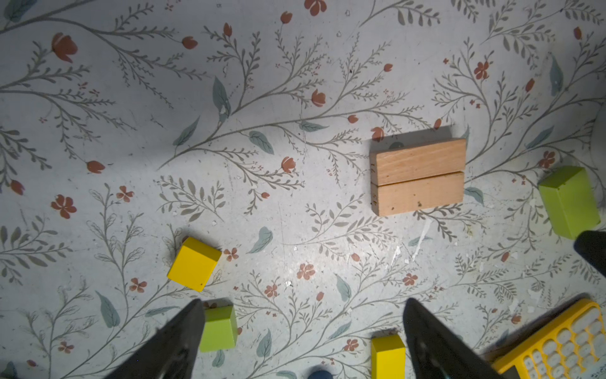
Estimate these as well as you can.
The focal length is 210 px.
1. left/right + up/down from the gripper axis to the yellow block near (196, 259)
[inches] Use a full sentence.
The sideways and vertical offset from the gripper's axis to the yellow block near (196, 259) is 3.3 in to the left and 1.4 in down.
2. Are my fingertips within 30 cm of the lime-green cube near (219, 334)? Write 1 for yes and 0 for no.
1
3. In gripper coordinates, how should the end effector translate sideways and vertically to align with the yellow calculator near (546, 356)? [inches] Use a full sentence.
In the gripper's own frame, pointing the fingers straight at the yellow calculator near (546, 356) calls for a shift of 10.5 in to the right and 6.6 in down.
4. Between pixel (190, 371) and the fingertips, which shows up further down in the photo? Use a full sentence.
Pixel (190, 371) is further down in the photo.
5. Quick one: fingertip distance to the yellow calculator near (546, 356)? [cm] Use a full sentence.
The separation between the fingertips and the yellow calculator near (546, 356) measures 32.2 cm.
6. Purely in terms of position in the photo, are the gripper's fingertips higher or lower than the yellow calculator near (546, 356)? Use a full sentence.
In the photo, the gripper's fingertips appear higher than the yellow calculator near (546, 356).
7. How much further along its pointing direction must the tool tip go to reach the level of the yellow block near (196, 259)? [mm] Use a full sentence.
Only counting the approach direction, the yellow block near (196, 259) is forward of the fingertip plane by 67 mm.
